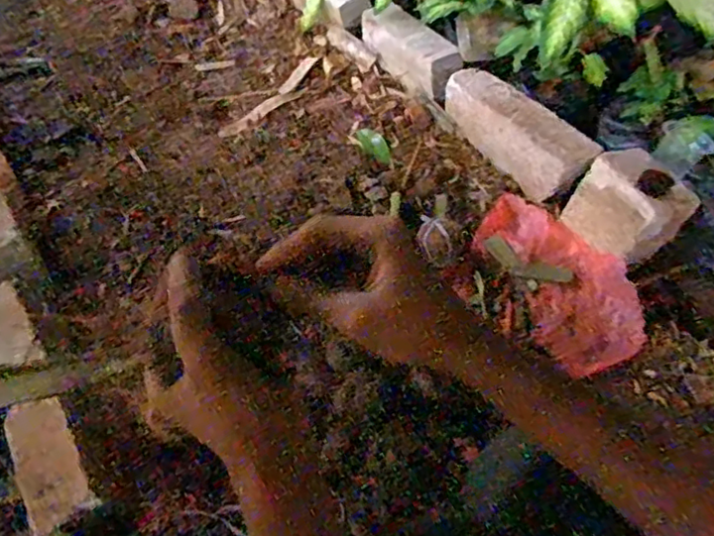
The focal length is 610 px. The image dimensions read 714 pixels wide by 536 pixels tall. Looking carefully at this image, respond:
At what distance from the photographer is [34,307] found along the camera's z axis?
2.915ft

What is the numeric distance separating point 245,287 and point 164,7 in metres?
1.049

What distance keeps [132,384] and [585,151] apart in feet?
2.524

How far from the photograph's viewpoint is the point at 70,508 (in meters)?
0.692

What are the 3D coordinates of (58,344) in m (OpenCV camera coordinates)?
(-0.421, 0.107, 0.858)

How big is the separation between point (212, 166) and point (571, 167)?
0.707m

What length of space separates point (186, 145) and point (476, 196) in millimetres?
638

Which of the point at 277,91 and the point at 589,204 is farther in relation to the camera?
the point at 277,91

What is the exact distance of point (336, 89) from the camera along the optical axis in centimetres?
130.8

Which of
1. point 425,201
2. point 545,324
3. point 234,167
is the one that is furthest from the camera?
point 234,167

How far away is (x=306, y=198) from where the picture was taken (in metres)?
1.171

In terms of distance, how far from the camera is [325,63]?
52.83 inches

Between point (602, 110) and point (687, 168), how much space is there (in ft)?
0.690

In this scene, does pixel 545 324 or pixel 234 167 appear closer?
pixel 545 324

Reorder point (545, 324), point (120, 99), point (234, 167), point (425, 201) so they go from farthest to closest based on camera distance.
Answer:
1. point (120, 99)
2. point (234, 167)
3. point (425, 201)
4. point (545, 324)

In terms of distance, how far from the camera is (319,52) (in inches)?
54.57

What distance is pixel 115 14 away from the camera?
1609mm

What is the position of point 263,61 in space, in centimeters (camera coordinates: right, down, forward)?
(-23.0, -50.6, 146.7)

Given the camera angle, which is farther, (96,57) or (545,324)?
(96,57)

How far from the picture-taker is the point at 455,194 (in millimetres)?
1121

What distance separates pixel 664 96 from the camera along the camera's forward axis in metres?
0.975

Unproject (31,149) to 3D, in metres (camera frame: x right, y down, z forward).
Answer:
(-0.711, -0.261, 1.309)

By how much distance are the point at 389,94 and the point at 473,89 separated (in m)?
0.217
